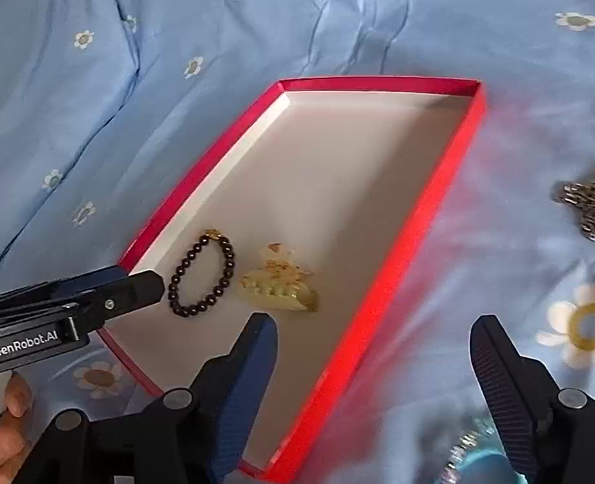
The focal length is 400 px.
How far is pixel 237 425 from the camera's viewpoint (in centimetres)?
8.5

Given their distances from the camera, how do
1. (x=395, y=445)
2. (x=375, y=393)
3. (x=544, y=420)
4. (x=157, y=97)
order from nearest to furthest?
1. (x=544, y=420)
2. (x=395, y=445)
3. (x=375, y=393)
4. (x=157, y=97)

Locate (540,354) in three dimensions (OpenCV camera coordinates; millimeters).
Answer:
(106, 53, 149)

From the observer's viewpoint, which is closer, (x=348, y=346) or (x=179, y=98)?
(x=348, y=346)

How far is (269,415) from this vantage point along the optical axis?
19.8 cm

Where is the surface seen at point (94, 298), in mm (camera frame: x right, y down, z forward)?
(-107, 30, 188)

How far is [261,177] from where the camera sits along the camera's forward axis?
1.096ft

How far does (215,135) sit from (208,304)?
233 mm

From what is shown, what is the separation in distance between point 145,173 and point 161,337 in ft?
0.897

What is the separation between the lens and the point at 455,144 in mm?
228

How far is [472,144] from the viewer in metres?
0.252

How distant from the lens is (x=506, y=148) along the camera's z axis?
0.234m

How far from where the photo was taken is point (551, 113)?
22.4 centimetres

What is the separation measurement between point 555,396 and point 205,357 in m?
0.215

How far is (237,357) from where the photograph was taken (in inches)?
3.87

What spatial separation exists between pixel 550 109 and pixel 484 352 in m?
0.218

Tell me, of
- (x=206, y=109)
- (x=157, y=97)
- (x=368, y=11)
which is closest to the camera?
(x=368, y=11)

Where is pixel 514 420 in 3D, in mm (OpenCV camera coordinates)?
(46, 41, 72)

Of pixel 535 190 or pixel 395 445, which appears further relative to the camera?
pixel 535 190

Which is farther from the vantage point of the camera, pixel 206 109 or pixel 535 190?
pixel 206 109

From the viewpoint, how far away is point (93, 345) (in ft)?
0.977

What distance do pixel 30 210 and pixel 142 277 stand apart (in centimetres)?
61.0

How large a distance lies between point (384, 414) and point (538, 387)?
10.4 centimetres
